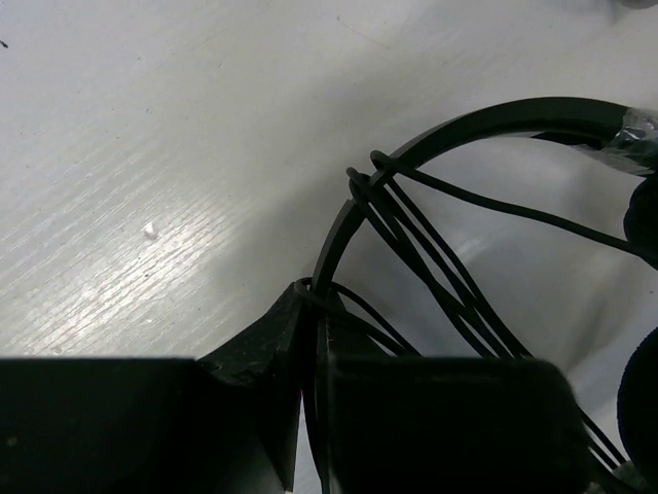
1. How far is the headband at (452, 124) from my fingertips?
~77 mm
